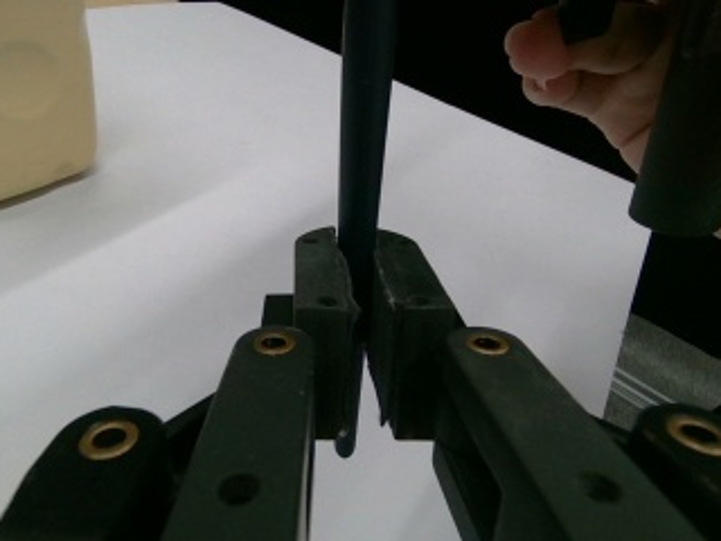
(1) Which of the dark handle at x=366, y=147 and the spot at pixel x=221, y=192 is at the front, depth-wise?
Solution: the dark handle at x=366, y=147
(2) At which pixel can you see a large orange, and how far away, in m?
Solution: large orange not found
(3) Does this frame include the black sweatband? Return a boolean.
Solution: false
